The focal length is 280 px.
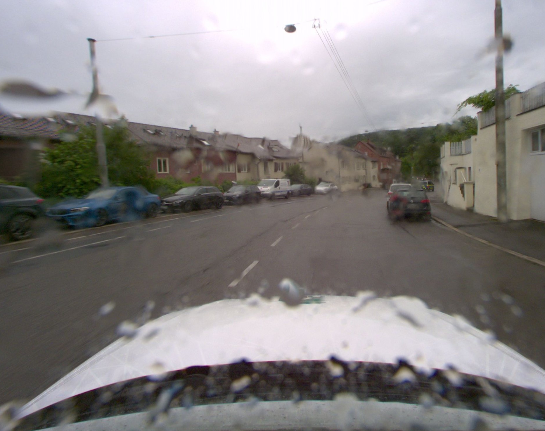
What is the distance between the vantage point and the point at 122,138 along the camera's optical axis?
16.6 meters

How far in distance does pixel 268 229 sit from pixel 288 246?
308 centimetres

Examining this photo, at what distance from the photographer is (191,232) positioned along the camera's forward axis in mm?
9726

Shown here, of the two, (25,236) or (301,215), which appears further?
(301,215)

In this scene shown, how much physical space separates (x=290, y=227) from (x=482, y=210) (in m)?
8.90

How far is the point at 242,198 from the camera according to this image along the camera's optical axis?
67.9 feet

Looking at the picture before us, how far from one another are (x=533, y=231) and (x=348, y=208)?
34.4 feet

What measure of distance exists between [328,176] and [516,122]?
1305 inches

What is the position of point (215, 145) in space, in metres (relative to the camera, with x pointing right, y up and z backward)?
(-6.72, 8.28, -33.96)

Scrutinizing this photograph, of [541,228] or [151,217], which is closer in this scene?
[541,228]

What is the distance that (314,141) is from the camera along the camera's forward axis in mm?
50906

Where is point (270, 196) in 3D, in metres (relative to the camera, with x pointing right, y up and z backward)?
(-0.11, 1.69, -25.61)

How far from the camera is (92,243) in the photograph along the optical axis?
335 inches

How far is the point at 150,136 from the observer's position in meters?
27.7

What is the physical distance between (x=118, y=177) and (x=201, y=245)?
34.5 ft

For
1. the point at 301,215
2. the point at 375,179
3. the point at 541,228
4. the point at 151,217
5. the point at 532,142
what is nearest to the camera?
the point at 541,228

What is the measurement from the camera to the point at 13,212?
27.5ft

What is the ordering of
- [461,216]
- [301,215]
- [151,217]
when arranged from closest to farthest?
[461,216]
[151,217]
[301,215]

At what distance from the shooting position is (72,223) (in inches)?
408

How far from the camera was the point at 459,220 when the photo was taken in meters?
10.7

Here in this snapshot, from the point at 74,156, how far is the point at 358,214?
47.7 ft

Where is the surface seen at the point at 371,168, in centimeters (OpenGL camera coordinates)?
(2139, 986, -5854)

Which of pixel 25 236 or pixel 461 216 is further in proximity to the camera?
pixel 461 216
